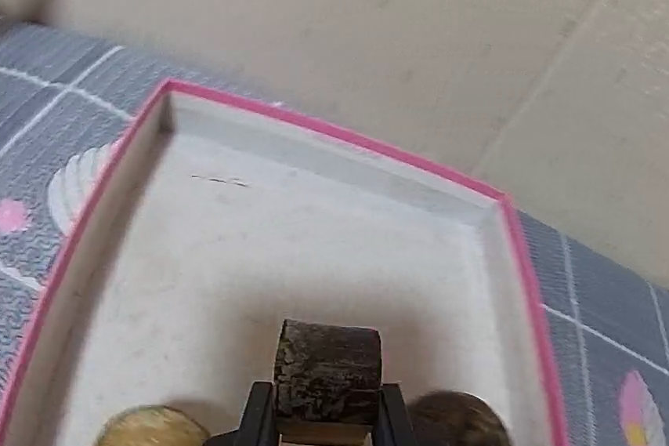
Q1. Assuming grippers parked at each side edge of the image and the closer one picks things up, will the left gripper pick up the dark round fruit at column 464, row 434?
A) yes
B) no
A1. B) no

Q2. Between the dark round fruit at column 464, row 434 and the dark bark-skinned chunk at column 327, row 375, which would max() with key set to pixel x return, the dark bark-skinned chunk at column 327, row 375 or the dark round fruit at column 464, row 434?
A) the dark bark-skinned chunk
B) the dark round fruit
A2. B) the dark round fruit

